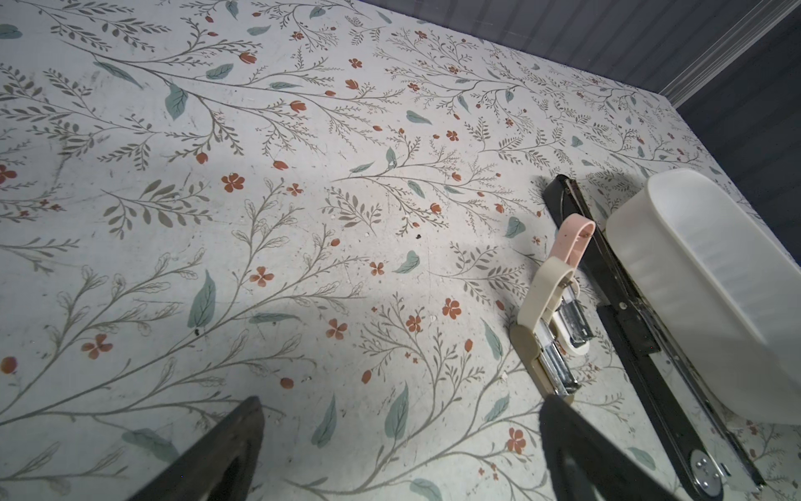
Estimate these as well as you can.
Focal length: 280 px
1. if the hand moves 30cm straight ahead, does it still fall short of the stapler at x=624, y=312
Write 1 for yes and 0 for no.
0
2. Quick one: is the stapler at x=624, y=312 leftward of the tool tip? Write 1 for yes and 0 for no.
0
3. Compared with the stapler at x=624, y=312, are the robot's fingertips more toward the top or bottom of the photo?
bottom
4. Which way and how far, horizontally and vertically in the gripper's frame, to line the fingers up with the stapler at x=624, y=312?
right 21.2cm, down 7.9cm
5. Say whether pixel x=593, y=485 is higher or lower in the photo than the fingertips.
lower
